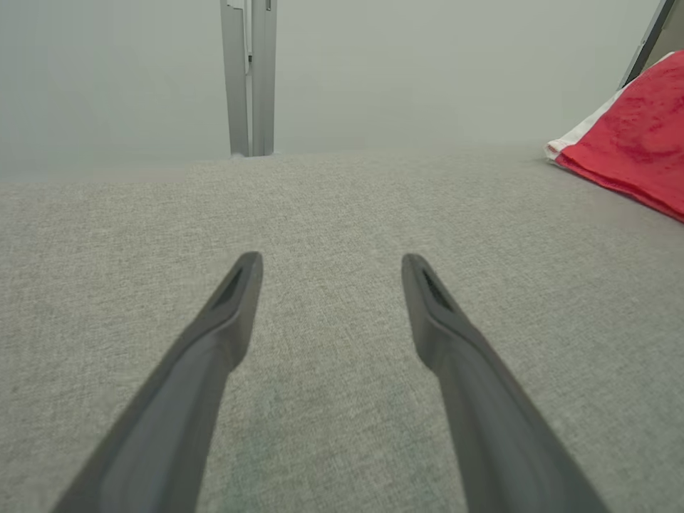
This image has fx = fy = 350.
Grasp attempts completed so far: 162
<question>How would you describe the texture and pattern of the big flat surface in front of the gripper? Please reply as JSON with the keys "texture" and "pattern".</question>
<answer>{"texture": "woven, fabric-like", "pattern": "fine mottled flecks"}</answer>
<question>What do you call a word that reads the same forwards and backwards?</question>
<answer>A word that reads the same in both directions is called a palindrome.</answer>
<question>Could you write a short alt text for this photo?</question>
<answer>Two dark gripper fingers reach over a grey fabric-like surface, with a red and white cloth at the right and a pale wall behind.</answer>
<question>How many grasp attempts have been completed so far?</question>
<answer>162 grasp attempts</answer>
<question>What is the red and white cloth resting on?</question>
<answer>It is resting on the grey, fabric-like surface.</answer>
<question>At what distance from the camera does the grey post @ (249, 75) appear? I need it in cm. Just the number.</question>
<answer>54.5</answer>
